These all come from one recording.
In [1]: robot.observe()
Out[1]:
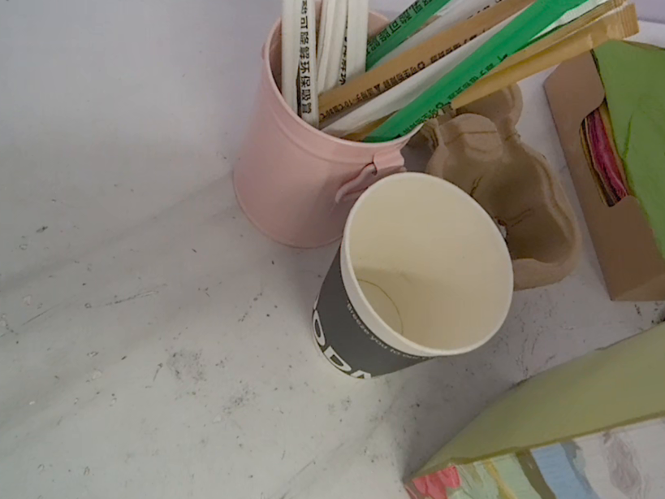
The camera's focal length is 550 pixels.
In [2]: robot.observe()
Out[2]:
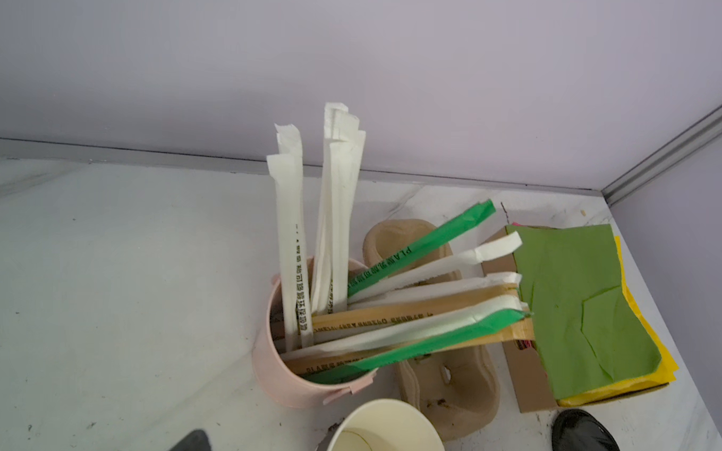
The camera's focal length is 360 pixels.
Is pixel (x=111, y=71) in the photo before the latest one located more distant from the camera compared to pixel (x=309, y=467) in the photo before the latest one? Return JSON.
{"estimate": true}
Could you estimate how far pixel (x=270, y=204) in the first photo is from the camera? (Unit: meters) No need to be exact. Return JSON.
{"estimate_m": 0.34}
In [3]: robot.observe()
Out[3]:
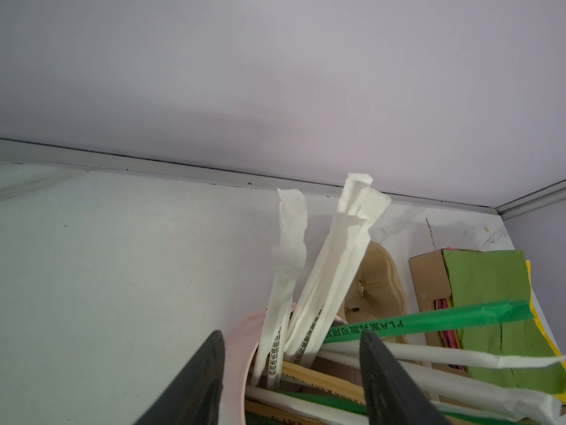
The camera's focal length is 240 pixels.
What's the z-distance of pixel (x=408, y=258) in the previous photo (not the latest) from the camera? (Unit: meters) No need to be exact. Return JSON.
{"estimate_m": 0.26}
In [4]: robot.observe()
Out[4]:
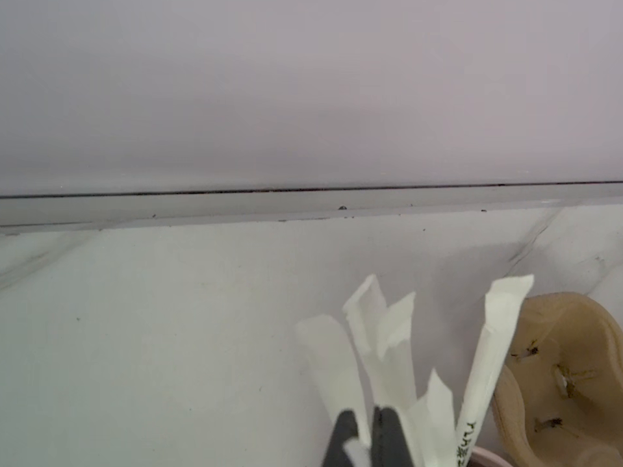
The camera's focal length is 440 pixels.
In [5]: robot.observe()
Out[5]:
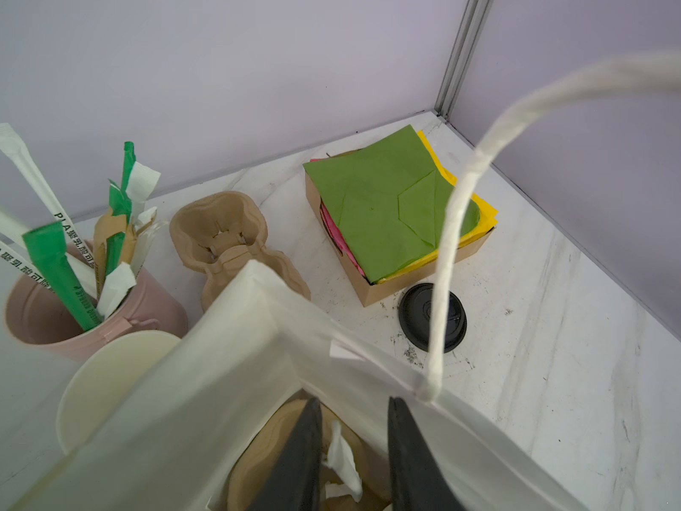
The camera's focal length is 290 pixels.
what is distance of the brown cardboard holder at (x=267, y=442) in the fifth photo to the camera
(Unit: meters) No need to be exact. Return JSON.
{"estimate_m": 0.26}
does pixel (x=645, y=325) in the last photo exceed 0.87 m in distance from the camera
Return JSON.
{"estimate": false}
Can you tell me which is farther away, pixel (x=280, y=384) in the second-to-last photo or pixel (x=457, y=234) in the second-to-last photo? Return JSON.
{"estimate": "pixel (x=457, y=234) in the second-to-last photo"}
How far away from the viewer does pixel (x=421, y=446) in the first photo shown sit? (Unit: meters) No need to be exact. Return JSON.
{"estimate_m": 0.34}
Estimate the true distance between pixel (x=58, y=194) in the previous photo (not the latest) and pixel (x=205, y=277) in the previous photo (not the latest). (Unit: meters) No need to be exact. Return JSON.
{"estimate_m": 0.13}
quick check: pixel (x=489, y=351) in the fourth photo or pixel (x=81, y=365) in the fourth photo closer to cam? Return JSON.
{"estimate": "pixel (x=489, y=351) in the fourth photo"}
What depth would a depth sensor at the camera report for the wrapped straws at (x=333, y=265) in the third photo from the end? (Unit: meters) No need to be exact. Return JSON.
{"estimate_m": 0.12}
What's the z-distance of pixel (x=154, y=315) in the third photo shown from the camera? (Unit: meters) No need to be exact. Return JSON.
{"estimate_m": 0.24}
